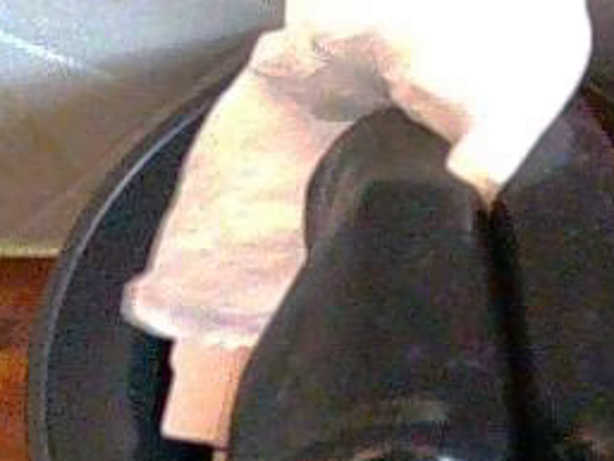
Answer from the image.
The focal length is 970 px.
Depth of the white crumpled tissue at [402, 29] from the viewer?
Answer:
0.076m
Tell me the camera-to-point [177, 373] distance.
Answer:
0.460m
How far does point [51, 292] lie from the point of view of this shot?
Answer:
0.414m
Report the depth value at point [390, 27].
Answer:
0.077m
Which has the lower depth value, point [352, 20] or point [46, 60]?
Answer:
point [352, 20]
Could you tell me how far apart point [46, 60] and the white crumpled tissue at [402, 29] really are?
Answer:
0.434m
